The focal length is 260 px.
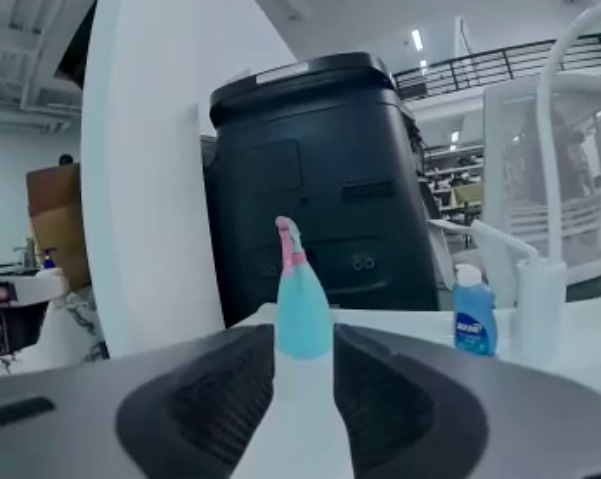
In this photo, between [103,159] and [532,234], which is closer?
[103,159]

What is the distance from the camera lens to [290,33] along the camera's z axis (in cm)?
470.5

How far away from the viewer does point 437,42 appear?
4.01 meters

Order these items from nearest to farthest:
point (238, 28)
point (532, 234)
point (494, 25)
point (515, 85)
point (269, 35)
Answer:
point (515, 85)
point (532, 234)
point (238, 28)
point (269, 35)
point (494, 25)

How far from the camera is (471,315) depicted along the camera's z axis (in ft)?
0.88

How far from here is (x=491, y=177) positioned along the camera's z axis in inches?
19.58

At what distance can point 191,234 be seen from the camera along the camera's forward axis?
1.945 ft

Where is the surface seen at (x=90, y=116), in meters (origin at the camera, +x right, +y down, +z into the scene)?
(-0.484, -0.265, 0.462)

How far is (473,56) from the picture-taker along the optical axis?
360.5 centimetres

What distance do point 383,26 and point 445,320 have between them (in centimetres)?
588.7

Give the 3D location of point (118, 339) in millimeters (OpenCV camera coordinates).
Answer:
(-400, 234, 508)

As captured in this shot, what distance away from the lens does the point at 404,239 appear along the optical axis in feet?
1.86

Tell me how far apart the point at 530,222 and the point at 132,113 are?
0.93 meters

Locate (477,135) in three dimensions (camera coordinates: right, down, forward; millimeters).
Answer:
(3616, -2020, 4425)

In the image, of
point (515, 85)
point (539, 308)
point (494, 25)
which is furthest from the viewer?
point (494, 25)

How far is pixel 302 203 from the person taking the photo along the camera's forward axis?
1.962 feet

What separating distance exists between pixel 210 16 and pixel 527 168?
101.20 inches

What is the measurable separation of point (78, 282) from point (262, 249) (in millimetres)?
1261

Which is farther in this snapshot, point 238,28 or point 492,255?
point 238,28

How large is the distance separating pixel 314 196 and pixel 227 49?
7.272ft

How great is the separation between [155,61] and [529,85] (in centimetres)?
83.9

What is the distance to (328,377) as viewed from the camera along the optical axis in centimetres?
30.2

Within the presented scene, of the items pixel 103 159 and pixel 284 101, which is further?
pixel 284 101
